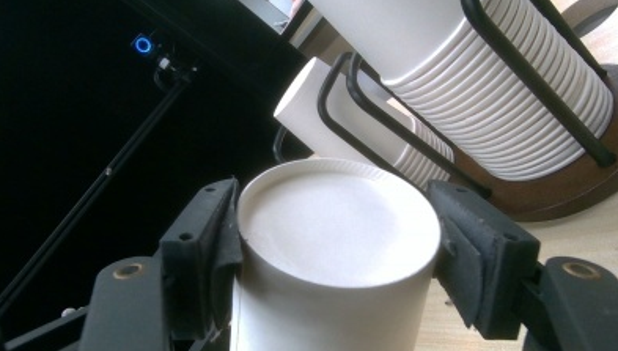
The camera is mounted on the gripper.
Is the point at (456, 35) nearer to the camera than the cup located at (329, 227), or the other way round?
cup located at (329, 227)

